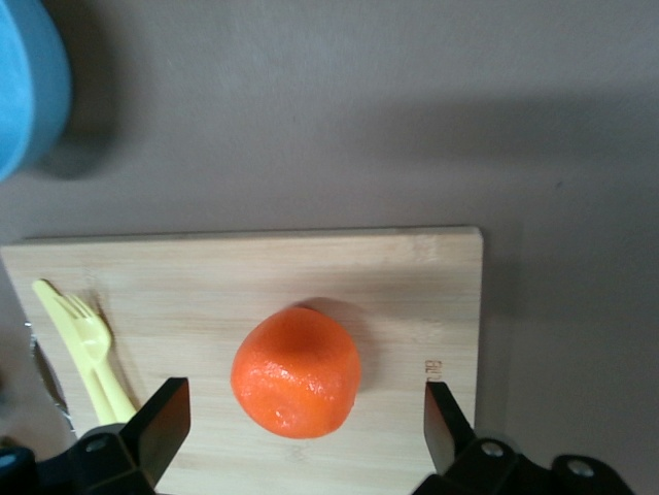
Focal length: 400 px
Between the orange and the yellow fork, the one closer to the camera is the orange.
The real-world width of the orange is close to 72 mm.
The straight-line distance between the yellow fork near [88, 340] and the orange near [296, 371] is 181 mm.
